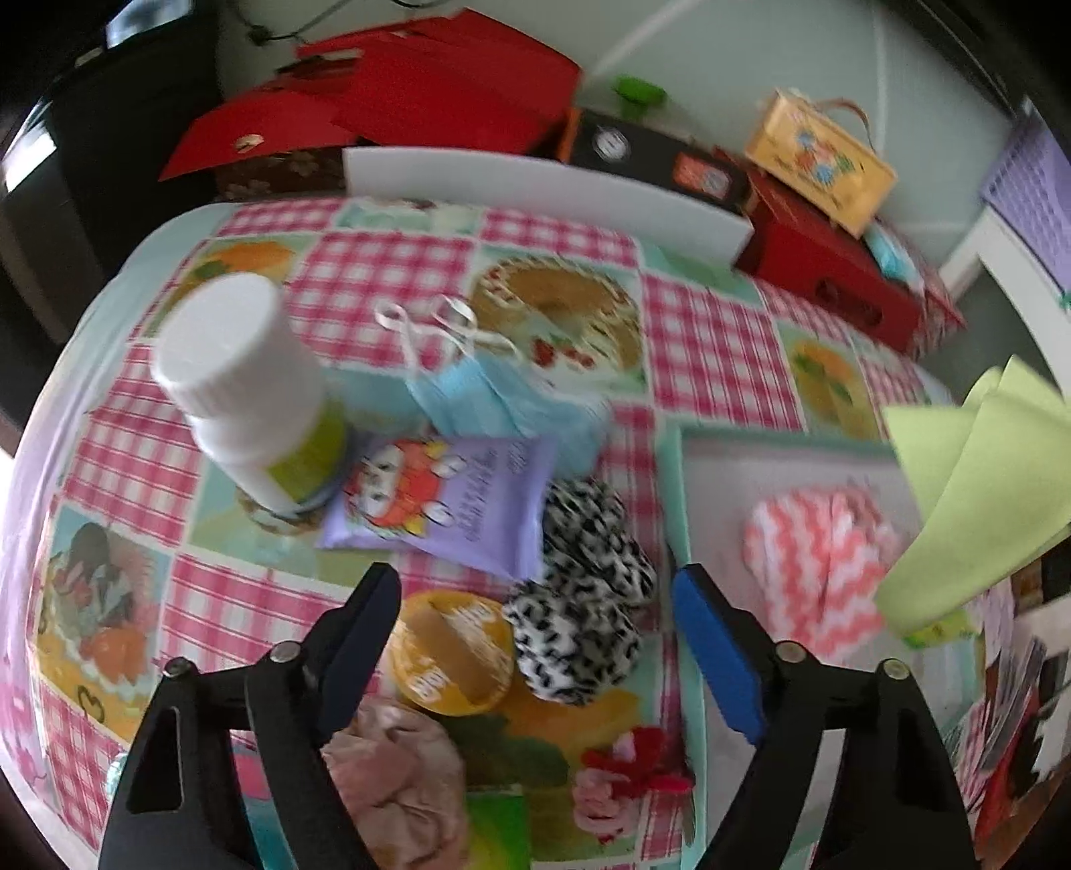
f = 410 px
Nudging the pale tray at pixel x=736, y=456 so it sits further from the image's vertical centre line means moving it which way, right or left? right
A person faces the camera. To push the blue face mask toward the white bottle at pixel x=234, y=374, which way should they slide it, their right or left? right
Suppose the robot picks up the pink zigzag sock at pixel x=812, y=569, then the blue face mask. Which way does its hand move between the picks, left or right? left
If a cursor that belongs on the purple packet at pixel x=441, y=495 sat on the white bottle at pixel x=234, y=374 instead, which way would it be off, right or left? left
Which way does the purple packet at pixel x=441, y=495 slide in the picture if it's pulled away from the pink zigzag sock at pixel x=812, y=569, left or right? left
